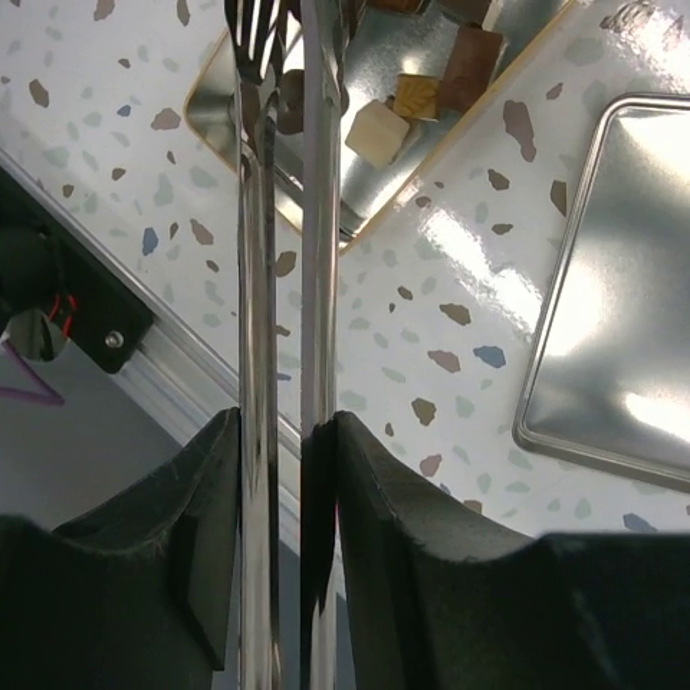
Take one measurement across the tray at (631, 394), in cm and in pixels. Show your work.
True size ≈ 20.0 cm
Edges: (628, 97), (628, 475)
Size in the image = 475 - 97 = 378 px
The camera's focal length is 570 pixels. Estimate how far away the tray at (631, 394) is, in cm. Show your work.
Distance from the camera = focal length · true size / size in the image = 570 · 20.0 / 378 = 30.2 cm
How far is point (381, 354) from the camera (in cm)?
35.5
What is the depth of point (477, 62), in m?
0.255
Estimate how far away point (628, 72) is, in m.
0.251
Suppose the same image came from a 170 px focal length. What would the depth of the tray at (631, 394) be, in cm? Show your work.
Distance from the camera = focal length · true size / size in the image = 170 · 20.0 / 378 = 9.0 cm
